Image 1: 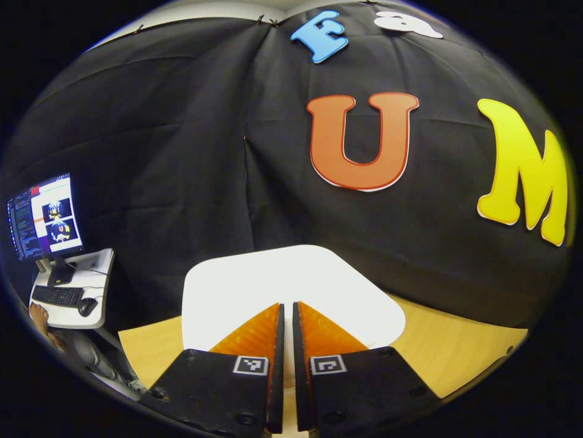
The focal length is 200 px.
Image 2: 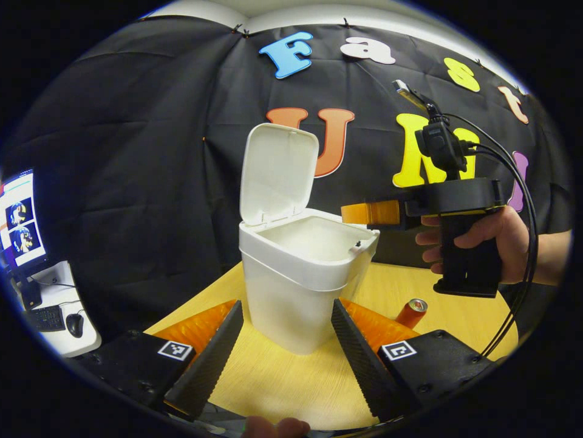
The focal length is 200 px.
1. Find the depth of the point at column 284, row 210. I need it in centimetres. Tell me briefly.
About 37.1 centimeters from the camera.
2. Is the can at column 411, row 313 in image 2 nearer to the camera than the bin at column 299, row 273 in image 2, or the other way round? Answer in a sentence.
It looks like the bin is nearer.
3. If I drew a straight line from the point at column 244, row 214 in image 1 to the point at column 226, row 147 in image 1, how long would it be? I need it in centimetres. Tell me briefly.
About 29.2 centimeters apart.
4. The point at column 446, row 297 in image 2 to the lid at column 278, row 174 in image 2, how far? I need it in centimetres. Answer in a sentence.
That's roughly 69.7 centimeters.
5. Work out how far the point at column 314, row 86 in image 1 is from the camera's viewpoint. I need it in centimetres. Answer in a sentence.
I'd estimate 44.0 centimeters.
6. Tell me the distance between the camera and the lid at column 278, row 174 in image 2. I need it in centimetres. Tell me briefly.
About 32.2 centimeters from the camera.
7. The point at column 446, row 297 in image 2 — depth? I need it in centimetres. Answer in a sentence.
It's 45.9 centimeters away.
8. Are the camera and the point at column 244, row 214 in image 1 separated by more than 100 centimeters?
nope
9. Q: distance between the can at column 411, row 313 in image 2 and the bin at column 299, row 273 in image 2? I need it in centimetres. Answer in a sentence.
I get 31.3 centimeters.
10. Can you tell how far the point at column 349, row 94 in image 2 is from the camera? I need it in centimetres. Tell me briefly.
Maybe 52.5 centimeters.
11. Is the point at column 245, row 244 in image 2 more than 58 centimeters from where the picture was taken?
nope
